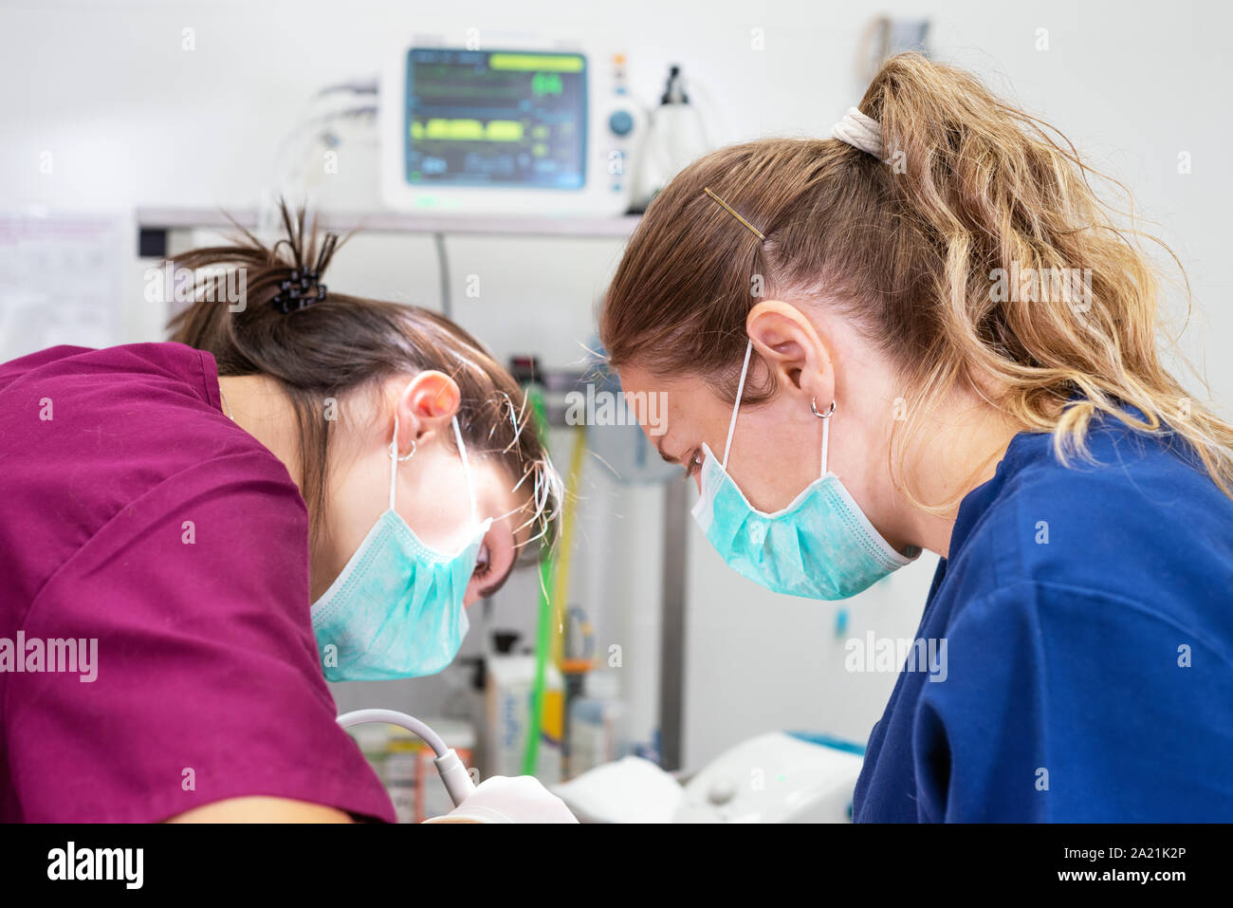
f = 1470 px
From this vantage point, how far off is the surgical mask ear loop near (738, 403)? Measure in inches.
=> 36.3 in
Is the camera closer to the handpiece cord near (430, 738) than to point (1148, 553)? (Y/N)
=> N
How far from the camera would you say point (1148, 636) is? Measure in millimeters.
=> 684 mm
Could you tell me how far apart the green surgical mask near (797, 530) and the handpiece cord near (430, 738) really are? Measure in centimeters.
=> 26.7 cm
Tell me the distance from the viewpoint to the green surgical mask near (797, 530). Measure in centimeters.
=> 93.1 cm
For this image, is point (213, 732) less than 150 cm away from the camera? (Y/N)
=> Y
